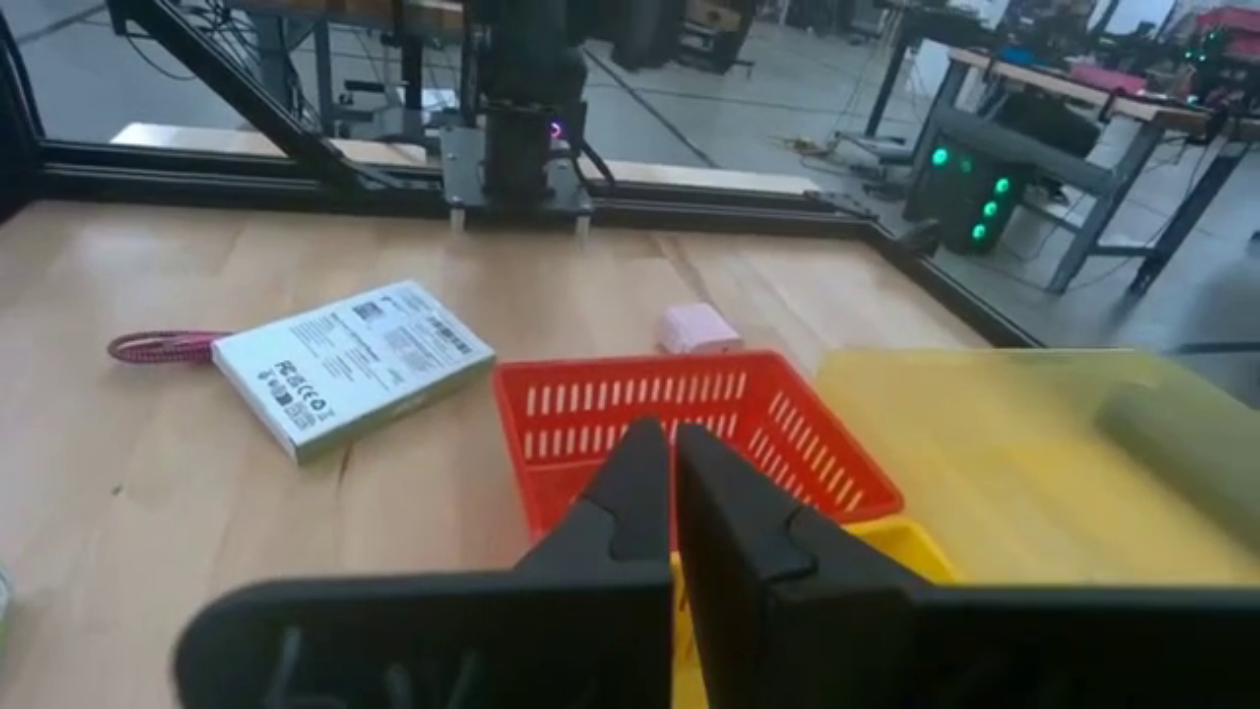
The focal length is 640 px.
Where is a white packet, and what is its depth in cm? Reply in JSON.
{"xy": [353, 363], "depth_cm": 33.1}
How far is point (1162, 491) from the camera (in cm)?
39.2
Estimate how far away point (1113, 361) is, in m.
0.40
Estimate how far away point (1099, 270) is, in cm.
321.0
